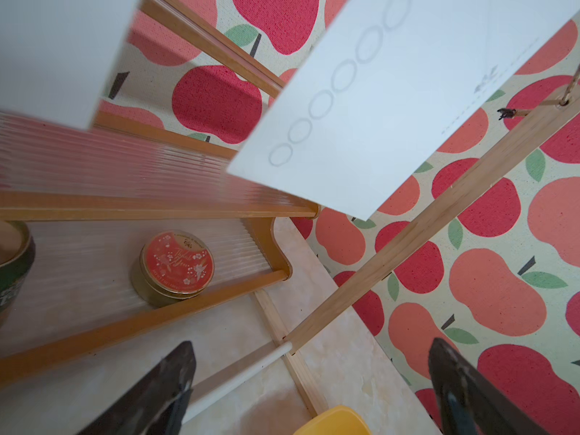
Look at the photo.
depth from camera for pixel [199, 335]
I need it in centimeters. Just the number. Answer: 34.7
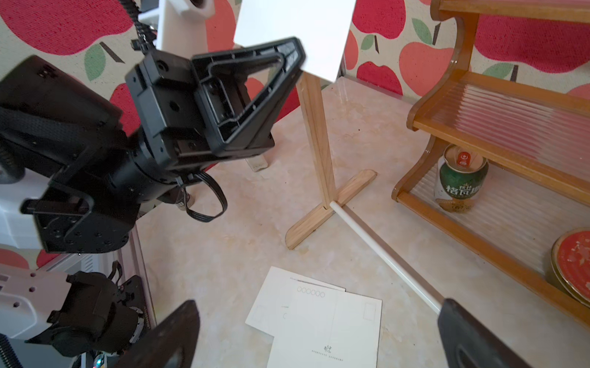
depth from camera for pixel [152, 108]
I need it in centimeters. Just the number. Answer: 16.3
